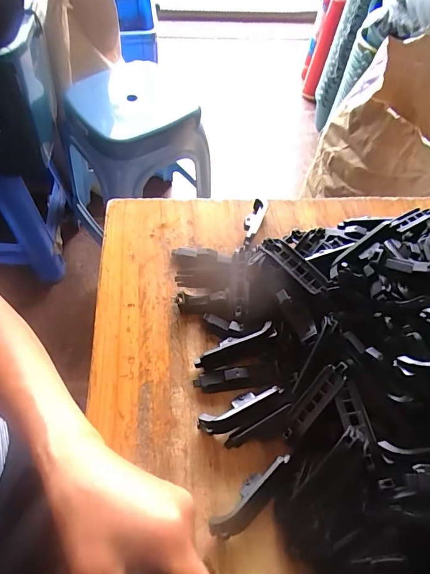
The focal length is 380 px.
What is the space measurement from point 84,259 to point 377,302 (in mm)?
1190

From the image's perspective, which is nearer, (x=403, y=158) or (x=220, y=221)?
(x=220, y=221)

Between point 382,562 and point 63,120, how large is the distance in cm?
113.7

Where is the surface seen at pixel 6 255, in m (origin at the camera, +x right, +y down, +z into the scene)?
(-0.639, -0.094, 1.114)

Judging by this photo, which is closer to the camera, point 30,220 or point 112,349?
point 112,349

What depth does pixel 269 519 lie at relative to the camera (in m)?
0.27

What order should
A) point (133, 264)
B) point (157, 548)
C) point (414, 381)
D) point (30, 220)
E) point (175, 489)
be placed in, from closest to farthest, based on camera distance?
point (157, 548) < point (175, 489) < point (414, 381) < point (133, 264) < point (30, 220)

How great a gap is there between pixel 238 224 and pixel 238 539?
11.19 inches

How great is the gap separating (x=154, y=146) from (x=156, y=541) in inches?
34.34

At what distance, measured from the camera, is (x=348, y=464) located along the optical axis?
0.26 meters

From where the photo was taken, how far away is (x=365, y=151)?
2.357 ft

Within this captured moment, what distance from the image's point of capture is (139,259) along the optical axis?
0.38 metres

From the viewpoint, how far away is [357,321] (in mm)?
310

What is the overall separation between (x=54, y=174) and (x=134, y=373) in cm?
116.8

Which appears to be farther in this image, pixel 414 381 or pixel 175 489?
pixel 414 381

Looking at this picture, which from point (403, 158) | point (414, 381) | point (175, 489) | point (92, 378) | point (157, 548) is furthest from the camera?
point (403, 158)

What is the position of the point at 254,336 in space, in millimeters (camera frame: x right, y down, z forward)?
(32, 42, 321)

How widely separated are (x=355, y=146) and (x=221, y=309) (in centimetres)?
56.9

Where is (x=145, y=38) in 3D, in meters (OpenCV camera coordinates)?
(-0.298, -1.048, 1.606)

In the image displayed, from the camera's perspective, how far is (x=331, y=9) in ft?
4.34

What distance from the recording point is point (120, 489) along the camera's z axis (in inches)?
8.19

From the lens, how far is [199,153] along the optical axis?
102.9 cm

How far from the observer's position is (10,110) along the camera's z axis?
83.9 centimetres
